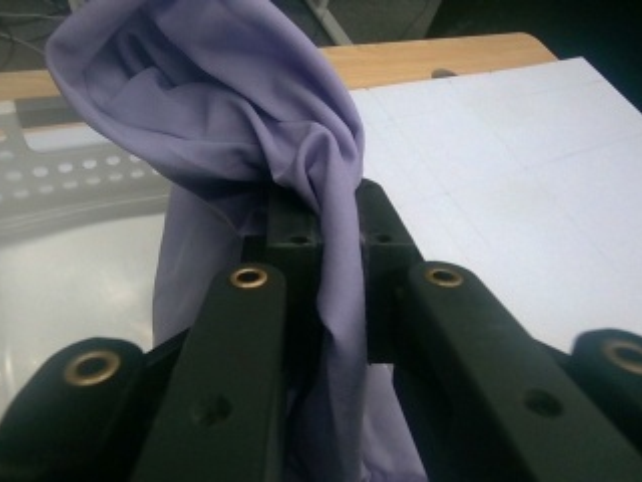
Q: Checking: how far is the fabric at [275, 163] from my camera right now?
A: 10.4 centimeters
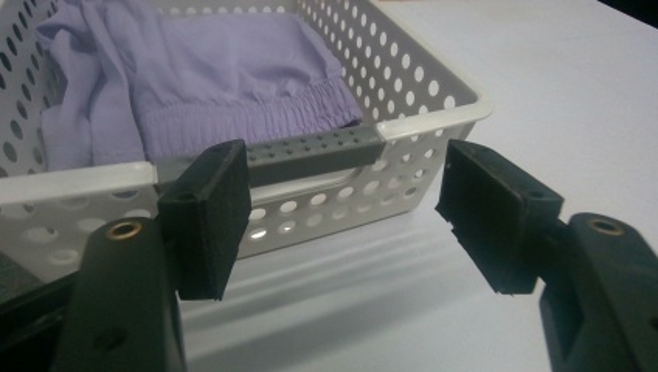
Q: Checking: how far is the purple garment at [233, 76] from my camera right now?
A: 23.2 centimeters
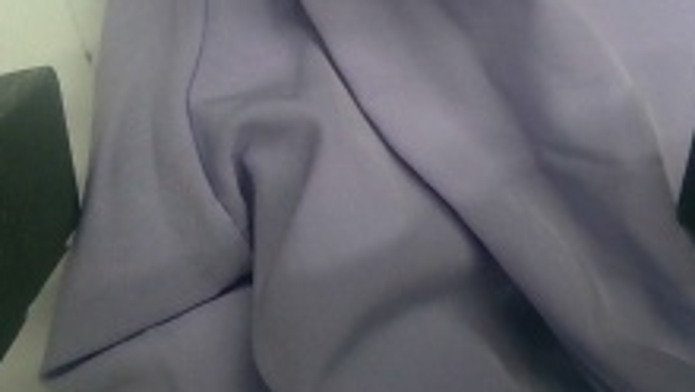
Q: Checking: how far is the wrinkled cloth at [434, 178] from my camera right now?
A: 8.7 centimeters
